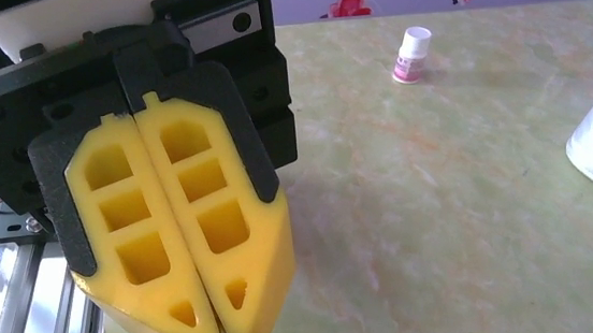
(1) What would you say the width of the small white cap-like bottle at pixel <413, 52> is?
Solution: Approximately 2.8 centimeters.
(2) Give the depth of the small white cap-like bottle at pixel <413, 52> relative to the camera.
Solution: Its depth is about 42.6 centimeters.
